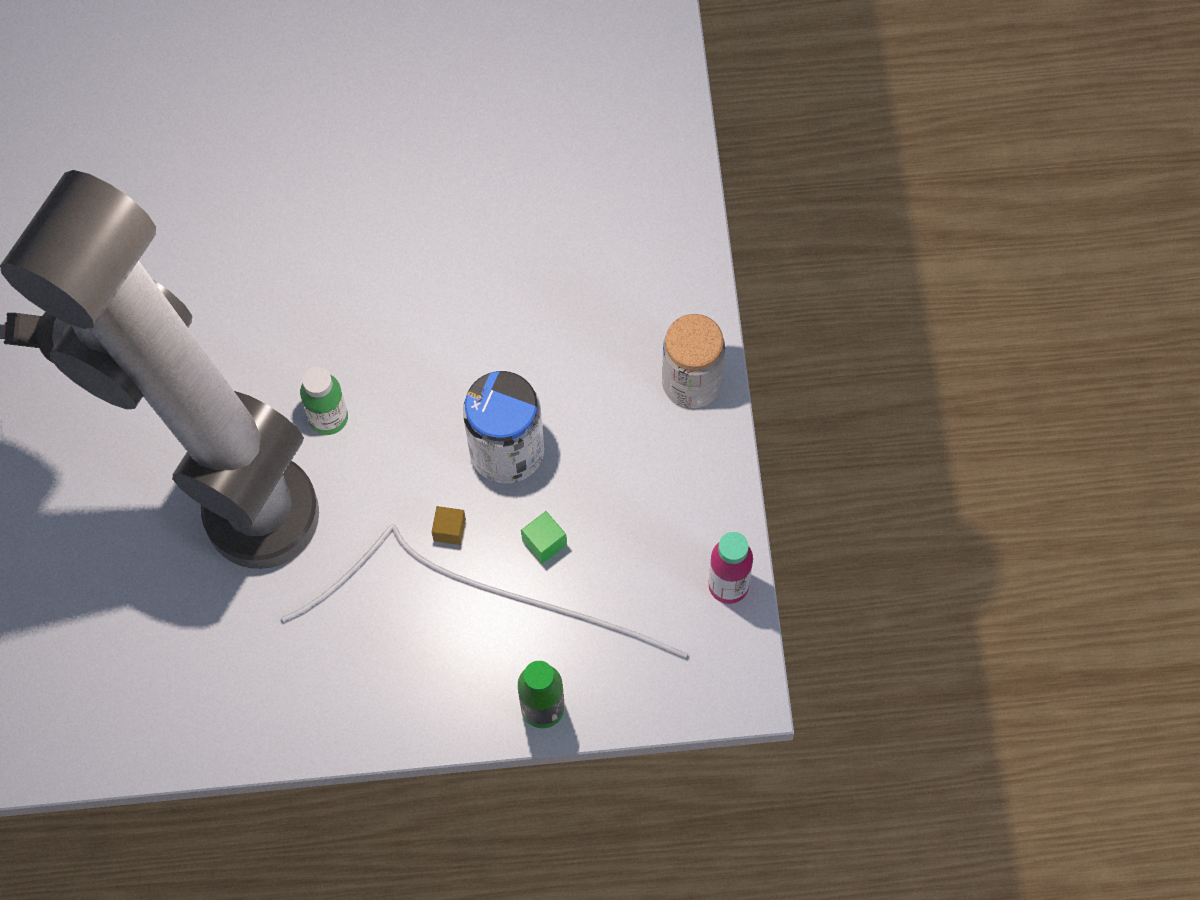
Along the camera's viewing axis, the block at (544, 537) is 2.5 meters out.
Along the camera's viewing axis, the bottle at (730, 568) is 2.4 meters out.
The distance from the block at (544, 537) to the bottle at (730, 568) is 0.2 meters.
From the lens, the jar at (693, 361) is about 2.5 meters away.
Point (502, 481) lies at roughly 2.5 meters from the camera.
